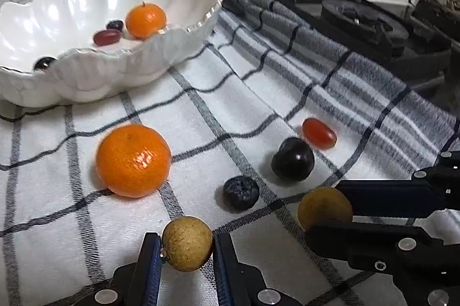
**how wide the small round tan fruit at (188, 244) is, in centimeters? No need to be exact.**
about 2 cm

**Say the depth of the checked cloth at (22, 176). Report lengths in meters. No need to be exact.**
about 0.19 m

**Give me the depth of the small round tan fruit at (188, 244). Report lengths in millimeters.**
about 112 mm

